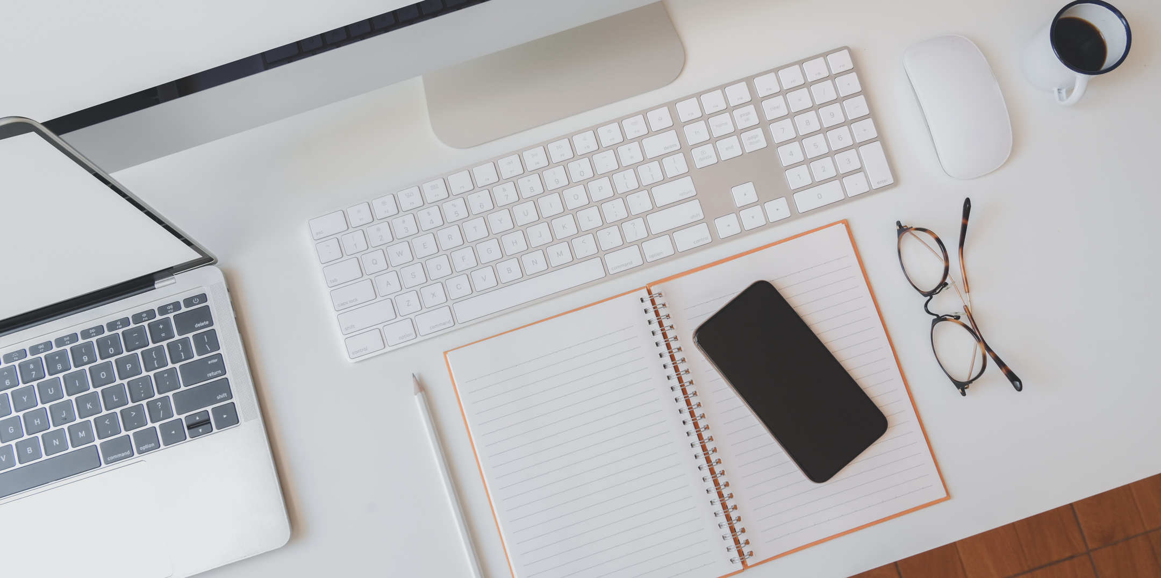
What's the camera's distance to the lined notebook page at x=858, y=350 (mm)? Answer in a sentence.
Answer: The depth is 547 mm.
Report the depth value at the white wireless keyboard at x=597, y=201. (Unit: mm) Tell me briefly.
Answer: 547 mm, roughly.
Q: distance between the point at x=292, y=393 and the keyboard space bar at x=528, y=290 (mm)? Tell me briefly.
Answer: approx 186 mm
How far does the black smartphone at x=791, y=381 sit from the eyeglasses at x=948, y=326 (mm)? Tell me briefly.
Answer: approx 126 mm
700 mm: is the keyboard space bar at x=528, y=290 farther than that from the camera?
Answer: no
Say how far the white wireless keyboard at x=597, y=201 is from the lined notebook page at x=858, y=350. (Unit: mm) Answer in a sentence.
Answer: I'd say 219 mm.
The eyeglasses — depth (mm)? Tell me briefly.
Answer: Close to 551 mm.
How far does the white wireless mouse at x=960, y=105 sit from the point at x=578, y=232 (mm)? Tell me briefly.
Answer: Straight line: 293 mm.
